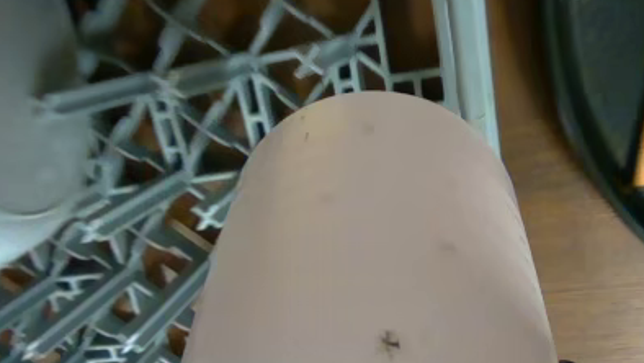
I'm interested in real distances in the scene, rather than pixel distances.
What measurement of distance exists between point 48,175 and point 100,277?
118mm

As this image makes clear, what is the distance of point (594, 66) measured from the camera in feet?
0.80

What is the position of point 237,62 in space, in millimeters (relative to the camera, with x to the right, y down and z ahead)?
(-39, -56, 259)

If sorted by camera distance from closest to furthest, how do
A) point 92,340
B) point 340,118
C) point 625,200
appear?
point 340,118, point 625,200, point 92,340

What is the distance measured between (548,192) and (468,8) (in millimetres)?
144

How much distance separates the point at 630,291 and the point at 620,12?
0.15m

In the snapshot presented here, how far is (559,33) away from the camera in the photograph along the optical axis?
23.9 cm

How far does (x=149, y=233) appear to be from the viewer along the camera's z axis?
309 mm

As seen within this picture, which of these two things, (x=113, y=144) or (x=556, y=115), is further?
(x=113, y=144)

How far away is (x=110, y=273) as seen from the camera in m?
0.32

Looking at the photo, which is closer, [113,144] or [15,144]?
[15,144]

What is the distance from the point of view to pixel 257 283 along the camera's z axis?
7.8cm

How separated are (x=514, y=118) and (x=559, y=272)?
9.2 centimetres

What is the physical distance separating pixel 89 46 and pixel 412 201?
24.6 cm

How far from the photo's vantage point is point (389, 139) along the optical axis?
9.8 centimetres

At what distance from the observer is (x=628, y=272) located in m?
0.27

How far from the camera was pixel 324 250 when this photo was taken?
7.8 centimetres

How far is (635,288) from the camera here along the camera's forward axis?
275 millimetres

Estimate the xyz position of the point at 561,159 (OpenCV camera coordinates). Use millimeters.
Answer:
(124, -12, 264)

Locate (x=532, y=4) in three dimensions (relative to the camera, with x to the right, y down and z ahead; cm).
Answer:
(10.0, -8.4, 24.7)

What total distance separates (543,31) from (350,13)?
9.3cm

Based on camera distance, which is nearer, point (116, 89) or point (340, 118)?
point (340, 118)

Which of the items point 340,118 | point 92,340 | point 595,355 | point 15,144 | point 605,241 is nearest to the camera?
point 340,118
